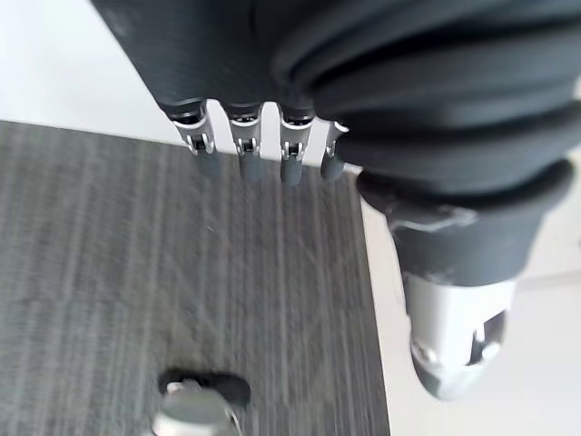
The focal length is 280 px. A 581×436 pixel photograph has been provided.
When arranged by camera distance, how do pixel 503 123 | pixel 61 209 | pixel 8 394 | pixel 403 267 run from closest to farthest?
pixel 503 123
pixel 403 267
pixel 8 394
pixel 61 209

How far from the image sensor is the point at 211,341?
24.49 inches

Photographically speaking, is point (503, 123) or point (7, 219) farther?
point (7, 219)

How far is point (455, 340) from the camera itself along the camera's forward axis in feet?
0.20

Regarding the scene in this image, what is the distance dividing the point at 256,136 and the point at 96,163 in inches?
27.03

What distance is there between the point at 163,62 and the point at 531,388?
558mm

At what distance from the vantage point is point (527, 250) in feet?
0.17

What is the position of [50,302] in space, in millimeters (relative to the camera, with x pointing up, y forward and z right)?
(-135, 557, -487)

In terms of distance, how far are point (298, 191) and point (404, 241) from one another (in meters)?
0.75

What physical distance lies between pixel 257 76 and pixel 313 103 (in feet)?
0.06

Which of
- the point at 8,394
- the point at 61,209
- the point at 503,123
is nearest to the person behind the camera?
the point at 503,123

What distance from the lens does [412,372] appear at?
619 millimetres

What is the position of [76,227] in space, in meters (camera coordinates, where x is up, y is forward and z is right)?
(0.015, 0.611, -0.475)

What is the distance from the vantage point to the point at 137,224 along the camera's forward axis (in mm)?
649

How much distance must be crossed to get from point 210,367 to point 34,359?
32.1 centimetres

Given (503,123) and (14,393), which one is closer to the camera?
(503,123)

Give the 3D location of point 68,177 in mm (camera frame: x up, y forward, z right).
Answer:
(128, 637, -514)

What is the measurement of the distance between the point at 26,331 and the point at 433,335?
0.73 metres

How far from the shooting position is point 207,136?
0.446 ft

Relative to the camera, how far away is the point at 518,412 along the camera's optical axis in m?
0.41

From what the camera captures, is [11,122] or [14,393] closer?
[14,393]

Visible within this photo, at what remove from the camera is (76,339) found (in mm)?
552

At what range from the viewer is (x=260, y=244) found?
72.1 centimetres
